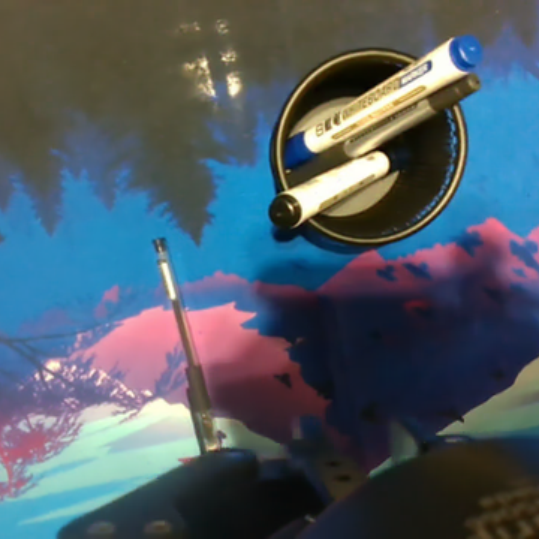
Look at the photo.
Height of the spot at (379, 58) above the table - 0.09 metres
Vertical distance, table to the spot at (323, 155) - 0.04 metres
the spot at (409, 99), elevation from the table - 0.10 metres
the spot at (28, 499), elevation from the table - 0.00 metres
